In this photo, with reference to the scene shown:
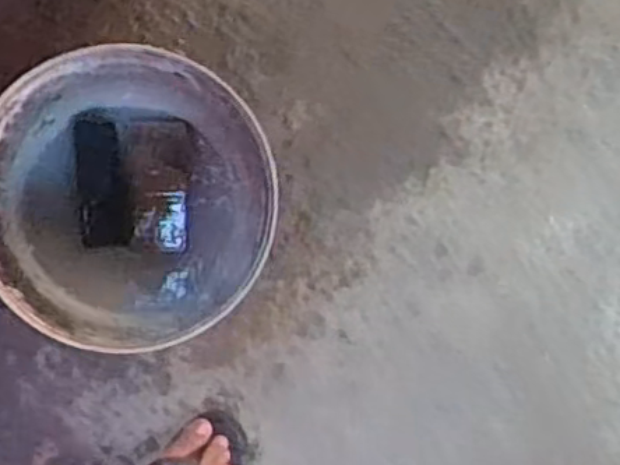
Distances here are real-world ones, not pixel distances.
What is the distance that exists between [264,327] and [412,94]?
0.402 metres

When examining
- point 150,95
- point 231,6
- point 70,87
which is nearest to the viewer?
point 70,87

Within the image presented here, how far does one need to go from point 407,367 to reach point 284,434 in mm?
183

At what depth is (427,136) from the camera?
123.6 centimetres

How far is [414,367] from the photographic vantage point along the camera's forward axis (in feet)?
3.870

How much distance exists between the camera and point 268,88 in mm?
1162

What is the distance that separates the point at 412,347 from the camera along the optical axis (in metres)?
1.180

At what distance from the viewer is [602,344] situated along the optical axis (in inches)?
47.43

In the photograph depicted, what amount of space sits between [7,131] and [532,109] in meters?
0.693

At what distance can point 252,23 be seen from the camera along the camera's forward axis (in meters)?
1.162

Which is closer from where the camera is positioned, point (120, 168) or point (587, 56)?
point (120, 168)

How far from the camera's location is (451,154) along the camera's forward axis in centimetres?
120.3

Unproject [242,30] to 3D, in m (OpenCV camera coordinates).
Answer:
(-0.090, -0.269, 1.163)

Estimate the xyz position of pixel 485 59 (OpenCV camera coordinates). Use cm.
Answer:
(24.0, -23.7, 121.2)

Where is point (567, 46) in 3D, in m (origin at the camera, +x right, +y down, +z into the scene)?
(0.365, -0.264, 1.260)

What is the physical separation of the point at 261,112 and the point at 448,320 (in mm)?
376

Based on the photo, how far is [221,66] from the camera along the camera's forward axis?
1.169 metres

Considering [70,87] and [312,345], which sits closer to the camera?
[70,87]

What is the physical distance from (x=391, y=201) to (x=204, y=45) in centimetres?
32.4

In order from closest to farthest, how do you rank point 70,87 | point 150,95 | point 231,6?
point 70,87 → point 150,95 → point 231,6

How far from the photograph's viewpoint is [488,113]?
1202 mm

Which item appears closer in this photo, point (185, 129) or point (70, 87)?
point (70, 87)

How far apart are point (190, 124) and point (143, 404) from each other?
1.194 feet
